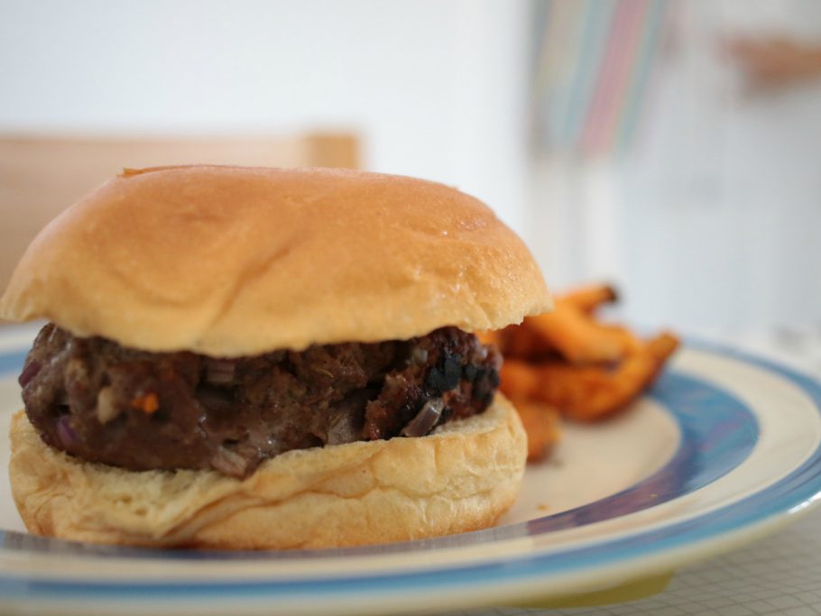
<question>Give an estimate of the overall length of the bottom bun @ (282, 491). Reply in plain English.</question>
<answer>I'd guess 9.8 cm.</answer>
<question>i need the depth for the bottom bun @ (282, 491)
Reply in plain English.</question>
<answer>23.1 cm.</answer>
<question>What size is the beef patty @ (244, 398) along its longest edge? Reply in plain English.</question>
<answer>Approximately 9.2 cm.</answer>
